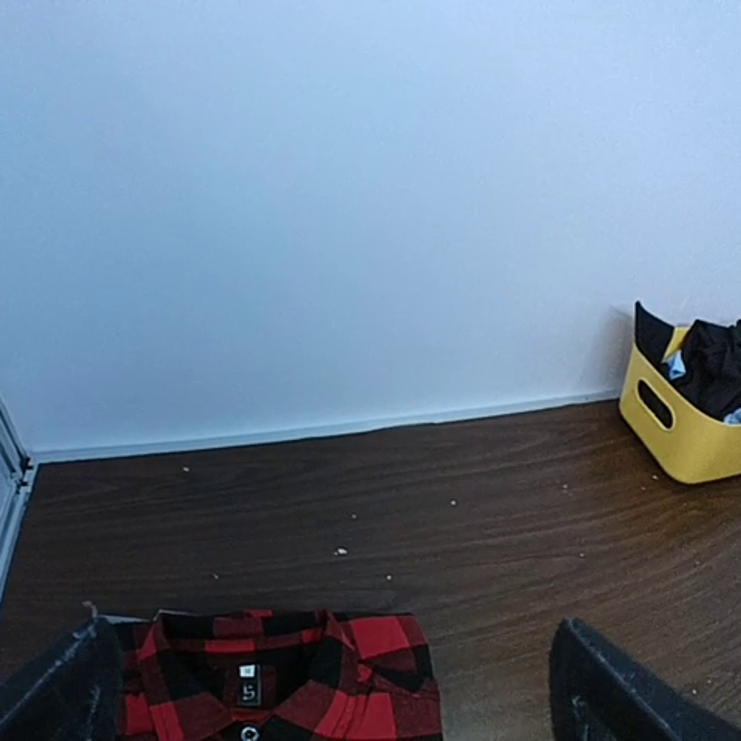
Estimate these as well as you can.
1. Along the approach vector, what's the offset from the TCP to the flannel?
Roughly 16.3 cm.
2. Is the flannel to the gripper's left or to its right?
Left.
